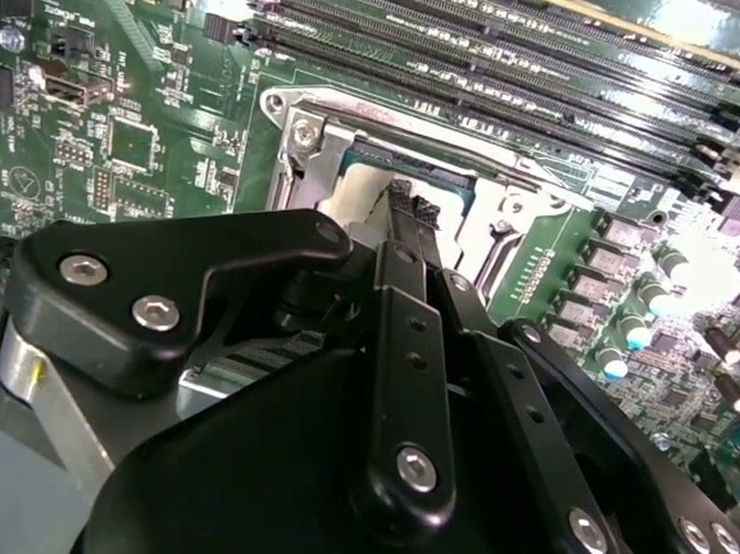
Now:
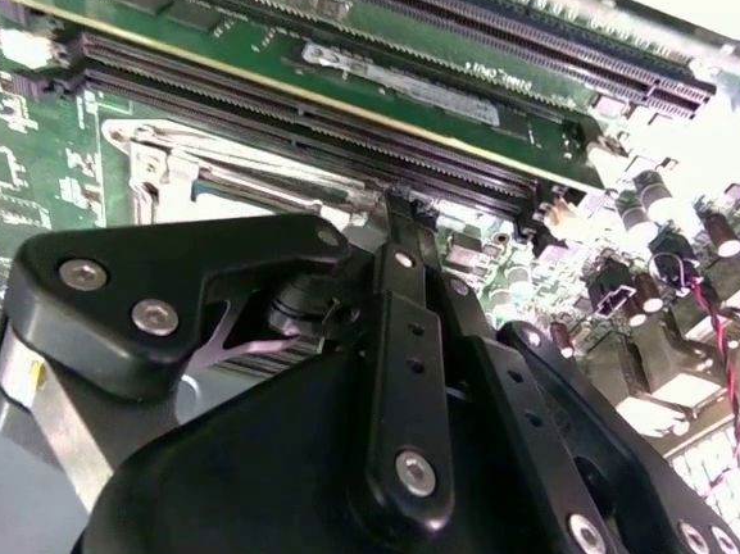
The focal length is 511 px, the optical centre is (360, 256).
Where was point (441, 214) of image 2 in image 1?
[591, 192]
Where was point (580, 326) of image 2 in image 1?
out of view
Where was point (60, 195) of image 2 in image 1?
[193, 180]
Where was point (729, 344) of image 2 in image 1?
out of view
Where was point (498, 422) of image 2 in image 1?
on the gripper
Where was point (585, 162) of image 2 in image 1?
out of view
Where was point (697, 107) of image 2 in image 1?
out of view
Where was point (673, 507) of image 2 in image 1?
on the gripper
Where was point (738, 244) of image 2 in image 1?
out of view
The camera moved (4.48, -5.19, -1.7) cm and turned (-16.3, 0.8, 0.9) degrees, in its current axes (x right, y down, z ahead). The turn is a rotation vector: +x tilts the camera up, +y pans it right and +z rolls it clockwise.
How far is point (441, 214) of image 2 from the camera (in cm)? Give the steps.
In image 1: (591, 192)
Lens distortion: small
Corrected for the turn = (591, 192) rotated by (16.3, -0.8, -0.9) degrees = (599, 31)
Disparity in y = 31 - 214 = -183 px
Pixels from centre = 31 - 256 = -225 px
Depth = (focal length * move down - pixels from centre * move ahead) / disparity = (511 * (-5.19) - (-225) * (-1.7)) / (-183) = (-2652.09 - 382.5) / (-183) = -3034.59 / (-183) = 16.6 cm
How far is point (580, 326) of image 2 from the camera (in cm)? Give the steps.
In image 1: out of view, so can't triangulate
Estimated depth: about 18.9 cm
